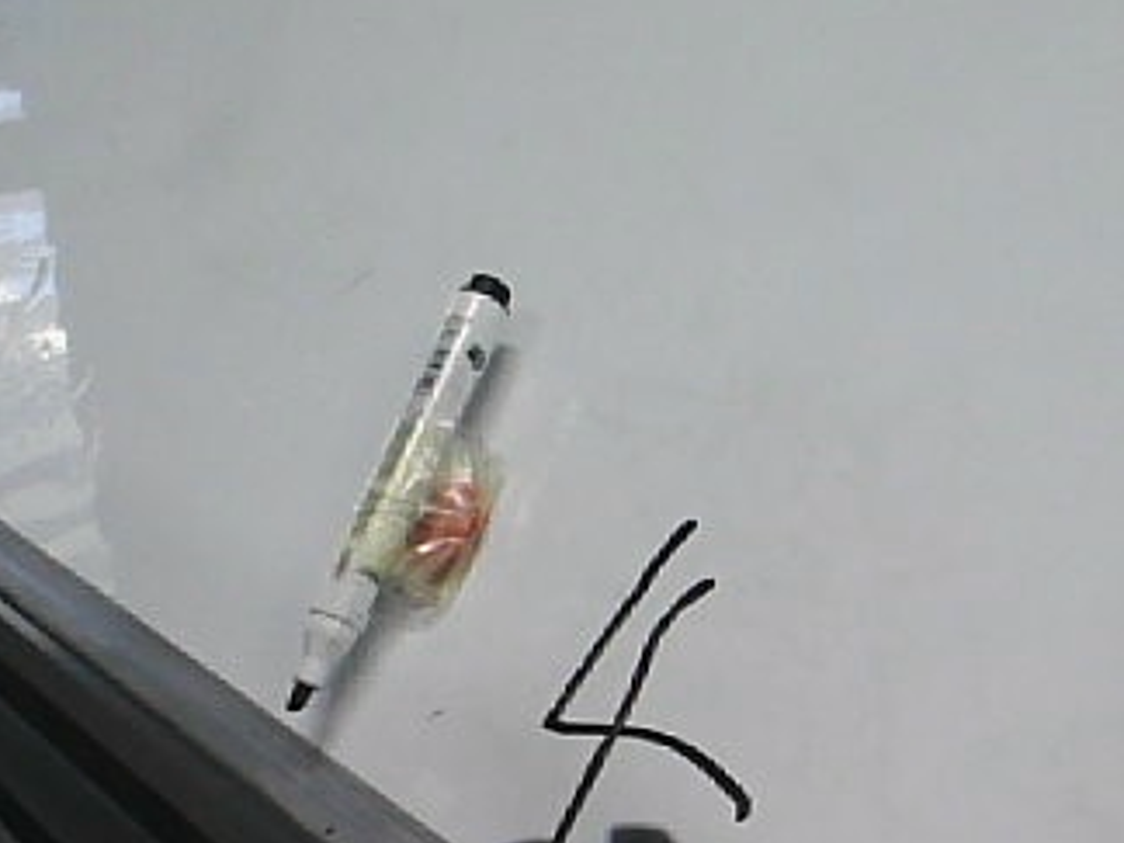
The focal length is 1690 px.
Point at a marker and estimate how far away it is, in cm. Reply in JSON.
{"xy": [473, 327], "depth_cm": 46.6}
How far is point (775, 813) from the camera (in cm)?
36.5
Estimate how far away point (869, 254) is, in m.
0.426
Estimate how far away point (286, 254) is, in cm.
57.5
